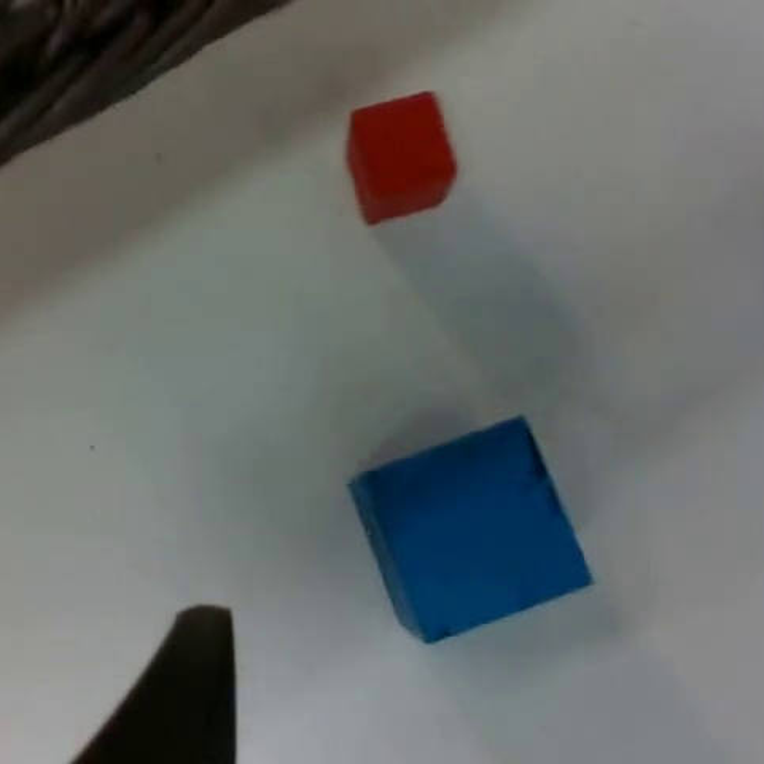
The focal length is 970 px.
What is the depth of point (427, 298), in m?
0.323
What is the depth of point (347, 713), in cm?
30.1
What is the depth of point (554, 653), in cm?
30.5
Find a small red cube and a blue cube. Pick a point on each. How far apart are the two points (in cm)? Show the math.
Small red cube: at (401, 155), depth ≈ 30.1 cm
Blue cube: at (470, 527), depth ≈ 26.2 cm
Offset across the image ≈ 11.2 cm
Depth offset = 30.1 - 26.2 = 3.9 cm
Straight-line distance = √(offset across the image² + depth offset²) = √(11.2² + 3.9²) = 11.9 cm
